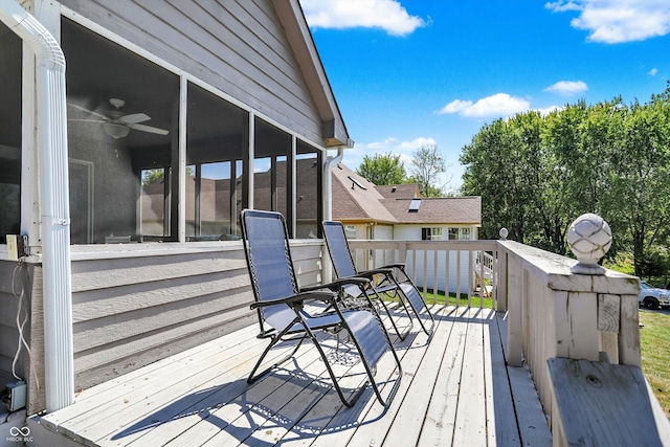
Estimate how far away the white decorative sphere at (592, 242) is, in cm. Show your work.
Opposite edges: (589, 212), (589, 264)
Real span ≈ 18.2 cm
Apparent span = 264 − 212 = 52 px
Focal length ≈ 370 px
Distance = focal length × real span ÷ apparent span = 370 × 18.2 ÷ 52 = 129.5 cm
